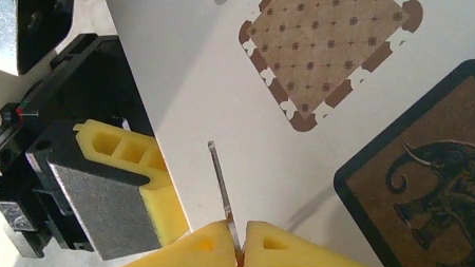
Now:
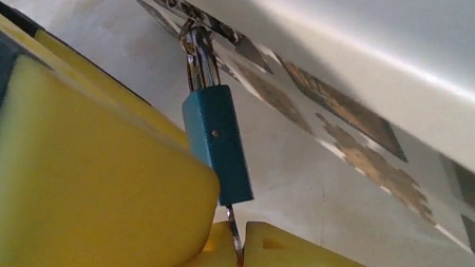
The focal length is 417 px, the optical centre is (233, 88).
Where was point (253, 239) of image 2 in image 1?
on the gripper
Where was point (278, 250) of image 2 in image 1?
on the gripper
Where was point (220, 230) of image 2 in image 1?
on the gripper
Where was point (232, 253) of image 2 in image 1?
on the gripper
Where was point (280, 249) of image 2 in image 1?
on the gripper
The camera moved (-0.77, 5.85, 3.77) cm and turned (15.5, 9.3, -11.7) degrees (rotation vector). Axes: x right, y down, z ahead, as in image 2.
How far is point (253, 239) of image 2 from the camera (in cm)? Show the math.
In image 1: it moves with the camera, so can't triangulate
Depth by eye ≈ 8.2 cm
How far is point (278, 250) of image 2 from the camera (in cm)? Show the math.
In image 1: it moves with the camera, so can't triangulate
Depth by eye ≈ 7.7 cm
